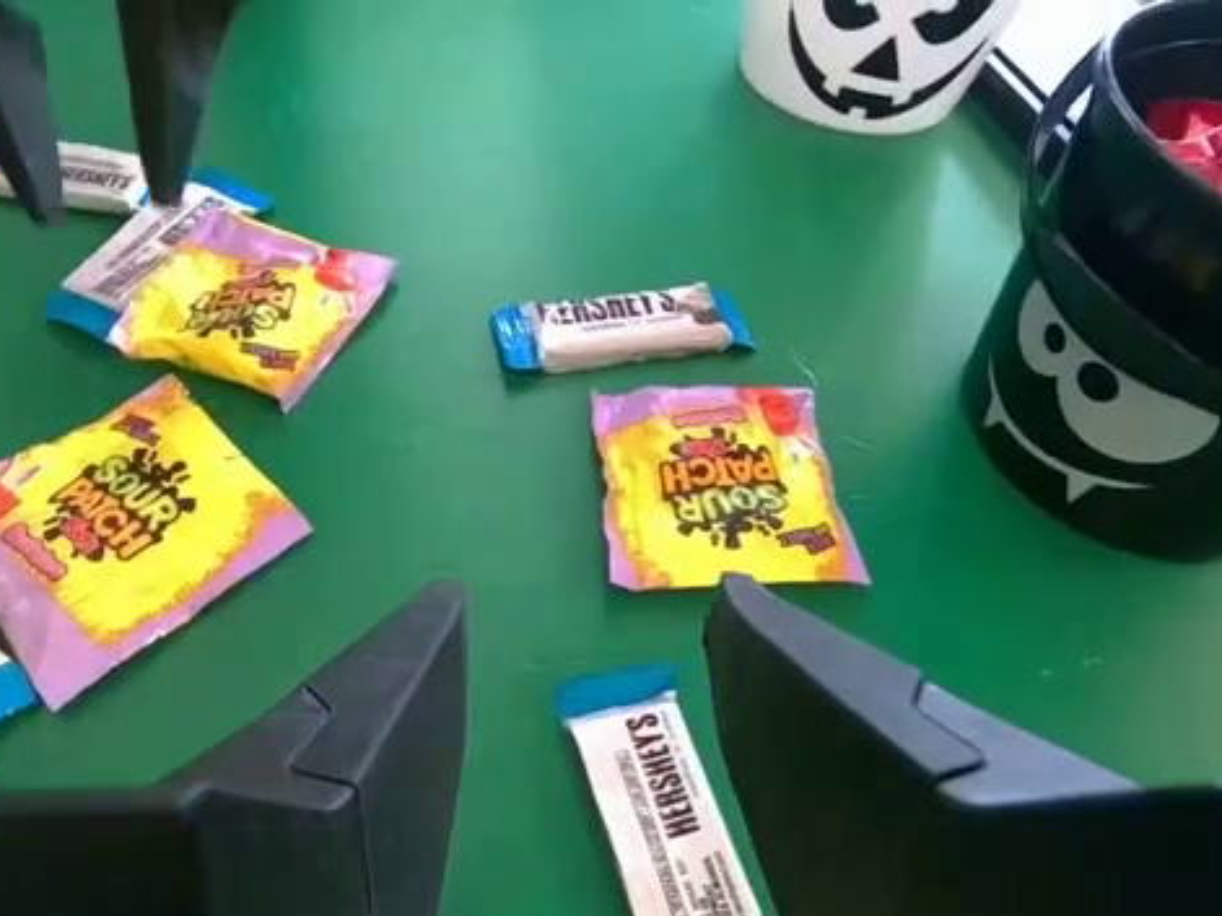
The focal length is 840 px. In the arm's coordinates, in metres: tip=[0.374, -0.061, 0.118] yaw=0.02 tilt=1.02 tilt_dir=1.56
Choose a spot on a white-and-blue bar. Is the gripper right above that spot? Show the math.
White-and-blue bar: pixel (649, 805)
Going straight down, the gripper lands at: (535, 849)
Error right in the image ≈ 0.028 m
Error up in the image ≈ 0.009 m
Image right, in the arm's axes = (cos(yaw), sin(yaw)) = (cos(0.02), sin(0.02)) = (1.000, 0.020)
Image up, in the arm's axes = (-sin(yaw), cos(yaw)) = (-0.020, 1.000)
Move = error right * image right + error up * image up = 0.028 * (1.000, 0.020) + 0.009 * (-0.020, 1.000) = (0.028, 0.010) m
Target = tip + move = (0.374, -0.061) + (0.028, 0.010) = (0.402, -0.051) m
Distance to move = sqrt(0.028^2 + 0.010^2) = 0.030 m
Lined up (within 0.02 m)? 0.030 >= 0.02, so no
